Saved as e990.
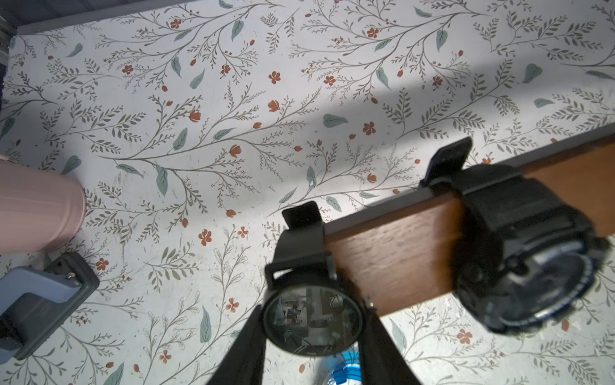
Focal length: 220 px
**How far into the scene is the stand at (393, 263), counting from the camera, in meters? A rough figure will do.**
0.09

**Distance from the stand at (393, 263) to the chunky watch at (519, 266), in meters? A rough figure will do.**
0.04

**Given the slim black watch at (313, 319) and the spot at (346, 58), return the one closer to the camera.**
slim black watch at (313, 319)

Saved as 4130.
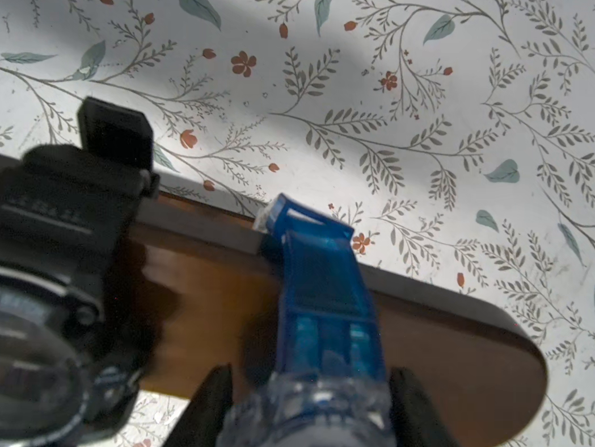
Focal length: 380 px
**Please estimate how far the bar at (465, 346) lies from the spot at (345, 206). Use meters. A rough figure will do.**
0.16

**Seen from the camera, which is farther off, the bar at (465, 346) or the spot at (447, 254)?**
spot at (447, 254)

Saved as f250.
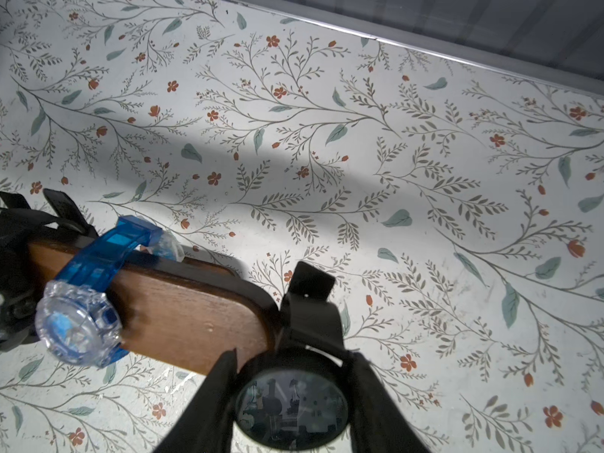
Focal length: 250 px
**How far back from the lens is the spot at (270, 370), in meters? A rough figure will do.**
0.08

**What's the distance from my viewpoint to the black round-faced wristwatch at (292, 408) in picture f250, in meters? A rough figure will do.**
0.08

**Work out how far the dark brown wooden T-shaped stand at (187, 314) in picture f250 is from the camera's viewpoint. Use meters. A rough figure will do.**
0.12

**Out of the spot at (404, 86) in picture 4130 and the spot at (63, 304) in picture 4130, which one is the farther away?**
spot at (404, 86) in picture 4130

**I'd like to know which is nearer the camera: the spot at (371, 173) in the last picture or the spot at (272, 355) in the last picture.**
spot at (272, 355) in the last picture

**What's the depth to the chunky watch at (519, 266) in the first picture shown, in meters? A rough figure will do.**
0.08

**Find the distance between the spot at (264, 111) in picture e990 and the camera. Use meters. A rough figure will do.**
0.28

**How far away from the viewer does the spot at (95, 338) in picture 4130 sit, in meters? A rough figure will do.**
0.08

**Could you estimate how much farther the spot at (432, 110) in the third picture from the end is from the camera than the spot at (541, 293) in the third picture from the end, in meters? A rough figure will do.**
0.18

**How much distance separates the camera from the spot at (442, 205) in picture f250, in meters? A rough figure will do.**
0.28

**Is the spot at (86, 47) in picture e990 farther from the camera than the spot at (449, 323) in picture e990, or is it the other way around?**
spot at (86, 47) in picture e990

